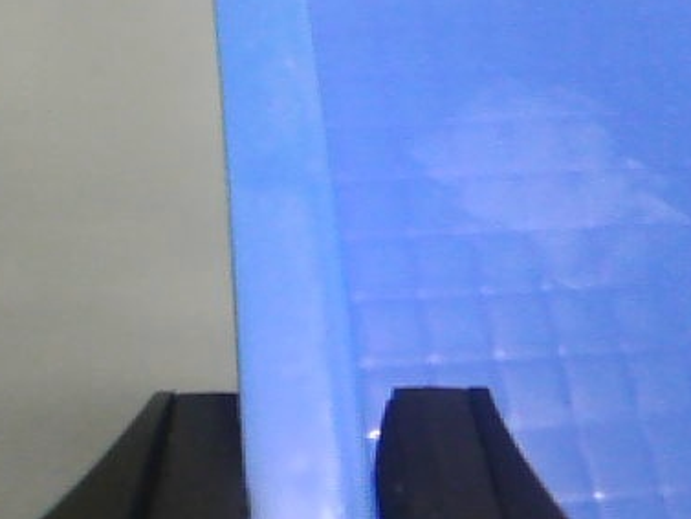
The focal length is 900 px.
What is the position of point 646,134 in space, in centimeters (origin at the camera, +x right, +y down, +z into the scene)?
(10.3, -4.3, 31.3)

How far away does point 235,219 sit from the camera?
10.5 cm

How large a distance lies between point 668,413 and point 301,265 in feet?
0.68

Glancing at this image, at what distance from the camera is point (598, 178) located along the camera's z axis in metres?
0.31

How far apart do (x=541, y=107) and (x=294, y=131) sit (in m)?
0.22

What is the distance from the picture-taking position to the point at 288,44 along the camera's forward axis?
0.12m

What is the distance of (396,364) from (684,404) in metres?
0.09

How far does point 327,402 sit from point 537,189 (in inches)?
8.24

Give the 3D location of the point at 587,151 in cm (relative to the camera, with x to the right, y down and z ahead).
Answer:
(8.2, -3.7, 30.9)

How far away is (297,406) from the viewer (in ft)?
0.34

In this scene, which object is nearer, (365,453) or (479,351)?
(365,453)

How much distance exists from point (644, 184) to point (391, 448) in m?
0.23

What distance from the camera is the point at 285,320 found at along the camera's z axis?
10.3 centimetres

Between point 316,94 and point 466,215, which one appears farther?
point 466,215

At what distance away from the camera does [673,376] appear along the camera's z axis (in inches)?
11.04

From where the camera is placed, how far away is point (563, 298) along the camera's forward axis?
0.29 meters

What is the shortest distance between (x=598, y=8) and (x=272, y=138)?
25.4cm

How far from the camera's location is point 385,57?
32.3 cm

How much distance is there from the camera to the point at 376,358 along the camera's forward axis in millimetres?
297

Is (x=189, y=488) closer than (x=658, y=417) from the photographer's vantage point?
Yes

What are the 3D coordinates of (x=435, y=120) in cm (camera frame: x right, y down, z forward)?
(3.1, -4.8, 30.9)
